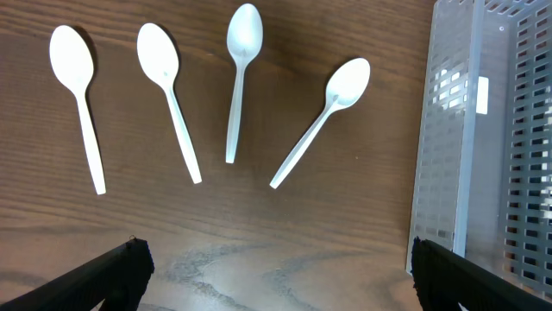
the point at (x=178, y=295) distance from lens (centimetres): 27.3
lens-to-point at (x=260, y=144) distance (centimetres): 29.7
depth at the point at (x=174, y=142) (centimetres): 28.8
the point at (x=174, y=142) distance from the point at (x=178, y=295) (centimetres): 15.1
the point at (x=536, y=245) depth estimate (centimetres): 27.2
